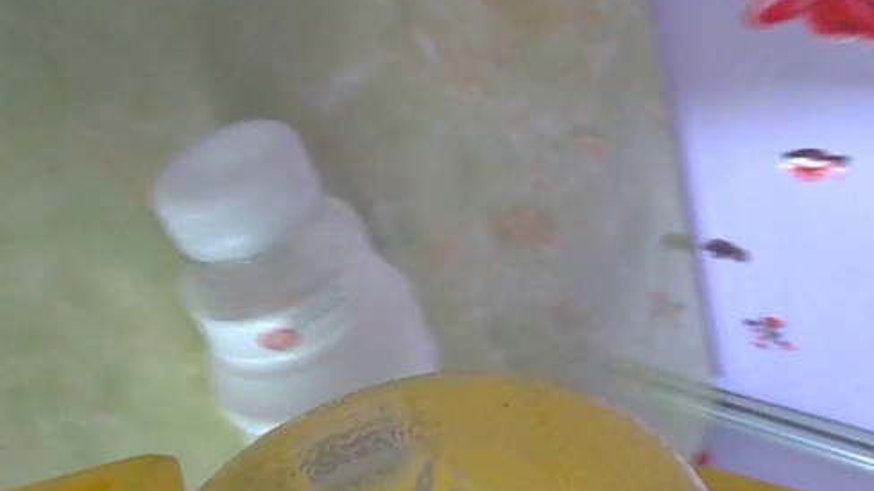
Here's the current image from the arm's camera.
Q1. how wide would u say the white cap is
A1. 1.6 inches

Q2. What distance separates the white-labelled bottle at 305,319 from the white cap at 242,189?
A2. 1.5 inches

